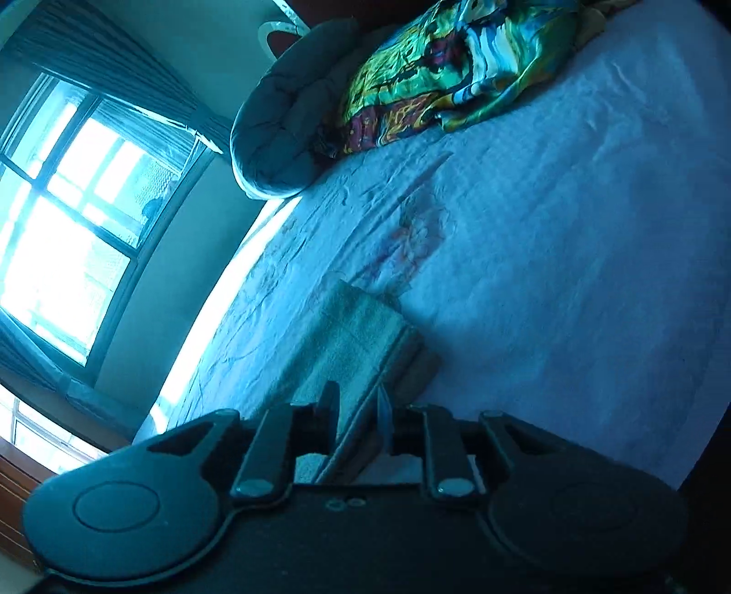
1. How far away from the viewer does the quilt at x=283, y=124 sit?
68.1 centimeters from the camera.
2. Next, the distance between the pants at x=361, y=339 and the spot at x=296, y=209.
Estimated: 55.6 centimeters.
3. How far away from the viewer does the pants at x=361, y=339 sit?
23.2 centimeters, roughly.
4. ok so the bedsheet at x=548, y=274 and the spot at x=303, y=198, which one is further away from the camera in this shot
The spot at x=303, y=198 is more distant.
